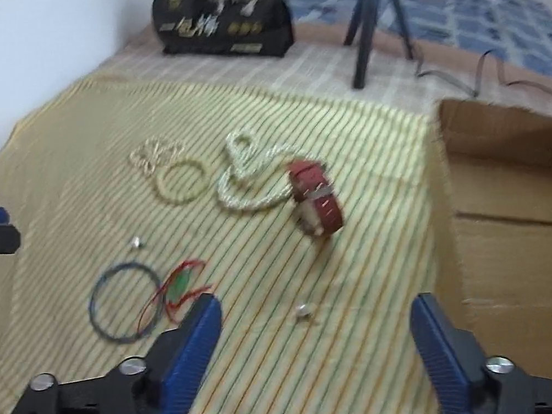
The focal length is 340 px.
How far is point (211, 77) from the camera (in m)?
0.437
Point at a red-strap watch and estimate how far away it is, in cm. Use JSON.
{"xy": [315, 200], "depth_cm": 22.9}
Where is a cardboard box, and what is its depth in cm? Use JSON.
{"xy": [544, 270], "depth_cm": 23.3}
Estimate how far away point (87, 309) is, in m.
0.224
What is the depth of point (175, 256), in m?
0.257
